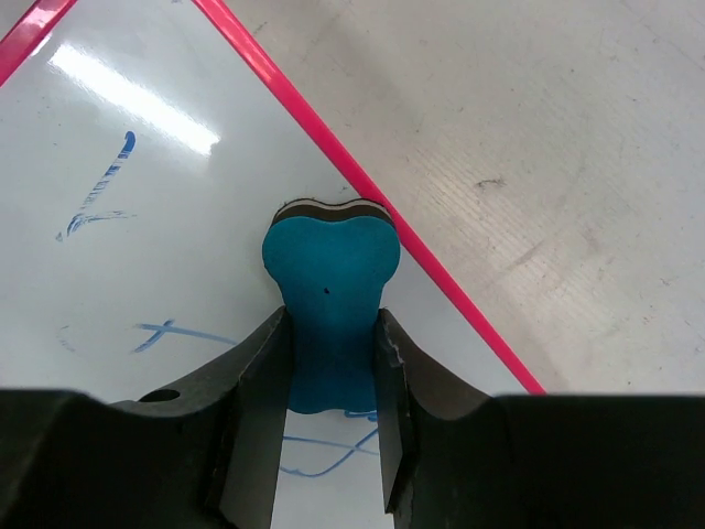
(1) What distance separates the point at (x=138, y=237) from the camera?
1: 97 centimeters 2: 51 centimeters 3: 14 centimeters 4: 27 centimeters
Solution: 3
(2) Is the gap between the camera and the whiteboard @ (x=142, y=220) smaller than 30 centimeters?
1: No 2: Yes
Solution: 2
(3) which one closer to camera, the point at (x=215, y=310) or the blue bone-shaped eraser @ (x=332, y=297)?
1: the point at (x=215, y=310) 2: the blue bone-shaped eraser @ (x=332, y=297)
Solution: 2
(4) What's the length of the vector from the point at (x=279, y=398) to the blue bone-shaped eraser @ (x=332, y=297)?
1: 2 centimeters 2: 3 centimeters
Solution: 2
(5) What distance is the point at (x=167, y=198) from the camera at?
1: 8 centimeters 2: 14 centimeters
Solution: 2
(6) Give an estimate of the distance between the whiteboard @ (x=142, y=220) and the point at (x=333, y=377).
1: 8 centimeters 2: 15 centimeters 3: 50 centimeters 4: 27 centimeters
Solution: 1
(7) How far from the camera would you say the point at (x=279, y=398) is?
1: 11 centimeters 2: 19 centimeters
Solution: 1
